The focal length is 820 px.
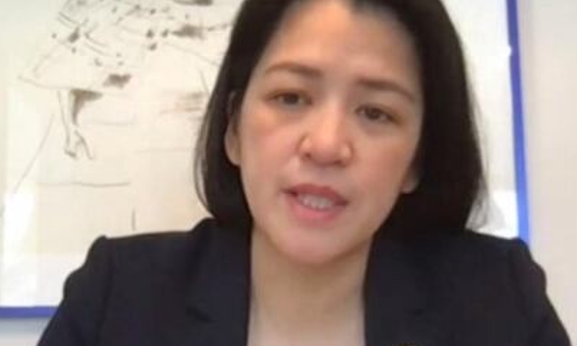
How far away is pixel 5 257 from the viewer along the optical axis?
1.38 meters

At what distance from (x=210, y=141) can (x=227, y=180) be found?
2.1 inches

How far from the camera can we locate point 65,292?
938mm

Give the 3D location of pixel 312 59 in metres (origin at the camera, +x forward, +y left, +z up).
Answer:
(0.86, -0.02, 0.12)

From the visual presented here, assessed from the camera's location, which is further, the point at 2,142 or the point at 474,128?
the point at 2,142

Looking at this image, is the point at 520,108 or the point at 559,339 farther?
the point at 520,108

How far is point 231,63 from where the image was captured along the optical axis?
3.14 feet

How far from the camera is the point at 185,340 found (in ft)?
2.90

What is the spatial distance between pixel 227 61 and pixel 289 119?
145mm

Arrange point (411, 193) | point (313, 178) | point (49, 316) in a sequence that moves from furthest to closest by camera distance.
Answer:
point (49, 316) → point (411, 193) → point (313, 178)

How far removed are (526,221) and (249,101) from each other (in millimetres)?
670

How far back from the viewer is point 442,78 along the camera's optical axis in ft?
3.00

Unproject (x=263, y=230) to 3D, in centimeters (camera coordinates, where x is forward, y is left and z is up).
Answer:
(91, 3, -6)

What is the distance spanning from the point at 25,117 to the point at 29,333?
0.38 m

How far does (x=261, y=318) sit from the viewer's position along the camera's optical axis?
0.96 metres

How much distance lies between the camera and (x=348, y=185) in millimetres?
844

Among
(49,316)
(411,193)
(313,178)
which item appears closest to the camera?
(313,178)

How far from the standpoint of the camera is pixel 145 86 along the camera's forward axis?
1.43 metres

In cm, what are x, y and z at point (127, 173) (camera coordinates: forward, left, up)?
(141, 28, 0)

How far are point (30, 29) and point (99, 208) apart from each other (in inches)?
13.6

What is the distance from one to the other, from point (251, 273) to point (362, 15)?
1.07ft

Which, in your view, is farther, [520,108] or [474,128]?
[520,108]

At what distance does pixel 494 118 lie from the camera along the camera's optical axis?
142 centimetres
